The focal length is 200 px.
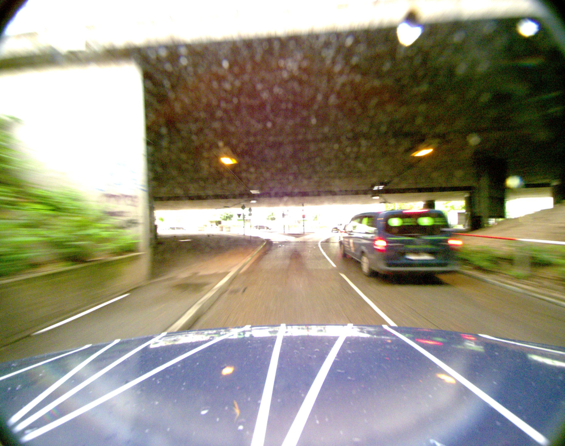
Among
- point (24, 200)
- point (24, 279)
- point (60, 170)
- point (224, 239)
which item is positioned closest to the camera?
point (24, 279)

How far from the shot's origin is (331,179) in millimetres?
12857

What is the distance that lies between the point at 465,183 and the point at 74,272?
21.3m

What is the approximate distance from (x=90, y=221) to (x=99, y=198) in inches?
48.2

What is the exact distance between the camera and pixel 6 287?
2592mm

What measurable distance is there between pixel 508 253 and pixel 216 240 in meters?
18.7

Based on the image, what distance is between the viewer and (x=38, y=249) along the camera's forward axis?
3.43 m

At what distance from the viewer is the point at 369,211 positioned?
60.2 metres

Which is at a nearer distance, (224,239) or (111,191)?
(111,191)

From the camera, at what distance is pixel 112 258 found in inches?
164

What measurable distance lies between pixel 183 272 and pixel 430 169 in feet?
42.7

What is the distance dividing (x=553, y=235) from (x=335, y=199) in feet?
64.1

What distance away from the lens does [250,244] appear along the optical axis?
14.7 meters

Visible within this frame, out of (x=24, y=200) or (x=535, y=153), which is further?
(x=535, y=153)

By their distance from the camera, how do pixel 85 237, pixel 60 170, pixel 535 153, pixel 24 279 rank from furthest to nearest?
pixel 535 153 > pixel 60 170 > pixel 85 237 > pixel 24 279

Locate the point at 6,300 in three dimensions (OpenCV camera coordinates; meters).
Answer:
(-3.36, 0.91, 2.40)

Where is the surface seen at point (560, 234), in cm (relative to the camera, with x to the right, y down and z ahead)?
(692, 23, 496)

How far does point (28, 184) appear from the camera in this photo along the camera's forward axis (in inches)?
188

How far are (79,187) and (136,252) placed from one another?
2109 millimetres

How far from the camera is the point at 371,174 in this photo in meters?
11.7

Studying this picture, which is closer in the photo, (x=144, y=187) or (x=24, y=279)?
(x=24, y=279)

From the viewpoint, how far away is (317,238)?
67.8 ft

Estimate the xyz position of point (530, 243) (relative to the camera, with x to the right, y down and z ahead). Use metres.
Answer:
(6.60, 0.48, 5.31)
